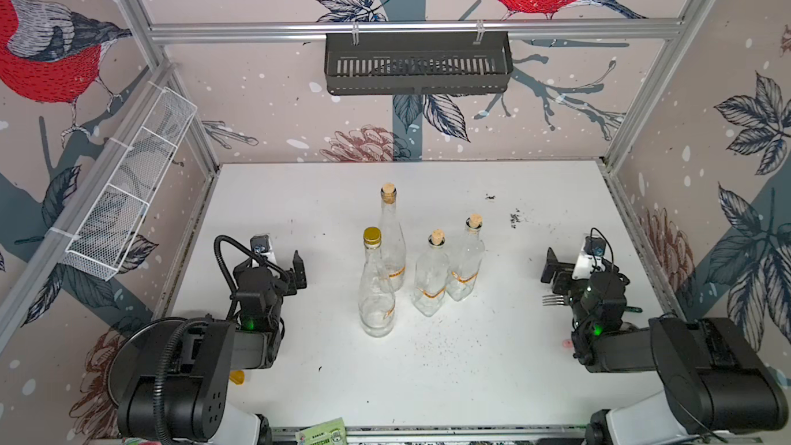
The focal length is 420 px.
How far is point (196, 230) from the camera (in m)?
1.15
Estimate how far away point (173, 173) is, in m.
1.11
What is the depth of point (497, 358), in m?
0.88
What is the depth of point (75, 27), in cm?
76.6
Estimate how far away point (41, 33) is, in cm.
69.4
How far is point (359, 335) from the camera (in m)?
0.90
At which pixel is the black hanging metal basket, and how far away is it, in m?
(356, 63), 0.952 m
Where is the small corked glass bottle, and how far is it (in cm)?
(429, 292), 85.0 cm
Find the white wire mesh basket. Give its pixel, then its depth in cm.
(97, 250), 72.8 cm
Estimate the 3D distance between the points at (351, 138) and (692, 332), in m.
0.91
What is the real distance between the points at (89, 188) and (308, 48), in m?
0.55
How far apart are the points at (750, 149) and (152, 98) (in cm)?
116.6
